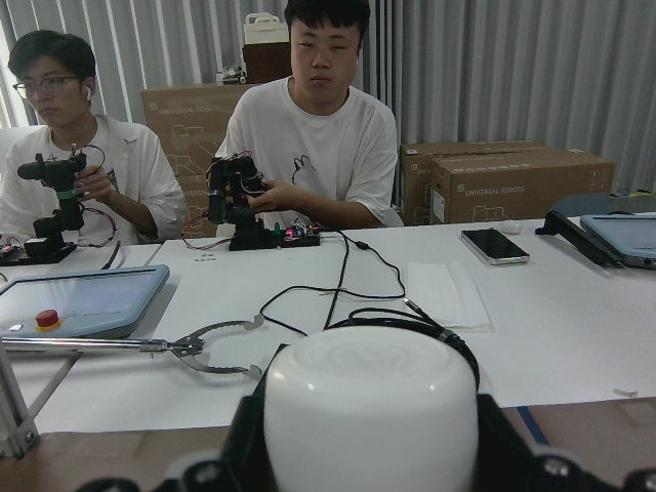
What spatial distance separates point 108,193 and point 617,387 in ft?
3.691

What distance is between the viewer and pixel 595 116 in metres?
3.223

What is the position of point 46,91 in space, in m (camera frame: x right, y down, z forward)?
(-0.715, -0.389, 1.197)

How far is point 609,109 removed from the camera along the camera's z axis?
320.5cm

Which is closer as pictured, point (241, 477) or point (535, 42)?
point (241, 477)

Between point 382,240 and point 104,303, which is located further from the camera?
point 382,240

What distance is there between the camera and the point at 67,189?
39.47 inches

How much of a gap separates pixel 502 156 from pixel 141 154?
2134mm

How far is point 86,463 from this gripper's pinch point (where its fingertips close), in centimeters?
35.8

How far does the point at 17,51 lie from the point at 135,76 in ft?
6.506

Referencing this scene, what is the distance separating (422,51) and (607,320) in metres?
2.728

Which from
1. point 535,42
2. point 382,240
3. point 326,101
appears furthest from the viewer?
point 535,42

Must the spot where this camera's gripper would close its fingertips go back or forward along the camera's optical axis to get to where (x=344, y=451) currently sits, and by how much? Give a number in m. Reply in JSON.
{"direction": "back", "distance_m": 0.051}

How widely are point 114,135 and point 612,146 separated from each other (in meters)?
3.254

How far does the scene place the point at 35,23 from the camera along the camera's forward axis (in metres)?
2.855

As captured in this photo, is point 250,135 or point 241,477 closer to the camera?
point 241,477

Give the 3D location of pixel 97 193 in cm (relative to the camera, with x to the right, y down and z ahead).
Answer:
(-55.5, -12.6, 113.9)

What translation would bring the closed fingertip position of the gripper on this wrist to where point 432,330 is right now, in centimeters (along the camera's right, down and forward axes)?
(13.4, 6.4, 52.4)

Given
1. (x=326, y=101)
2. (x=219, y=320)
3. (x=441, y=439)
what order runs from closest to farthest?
(x=441, y=439) < (x=219, y=320) < (x=326, y=101)

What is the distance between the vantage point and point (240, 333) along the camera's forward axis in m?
0.724

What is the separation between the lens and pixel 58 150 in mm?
1324

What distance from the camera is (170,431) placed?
0.443 m

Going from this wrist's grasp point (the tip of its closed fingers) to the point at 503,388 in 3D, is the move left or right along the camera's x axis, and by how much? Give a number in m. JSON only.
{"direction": "right", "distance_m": 0.203}

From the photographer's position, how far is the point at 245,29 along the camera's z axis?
8.433 feet

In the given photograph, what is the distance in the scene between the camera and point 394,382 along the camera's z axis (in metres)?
0.114

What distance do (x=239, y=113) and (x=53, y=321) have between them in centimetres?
81.2

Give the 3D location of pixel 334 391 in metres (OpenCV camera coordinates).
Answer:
(0.001, 0.034, 0.112)
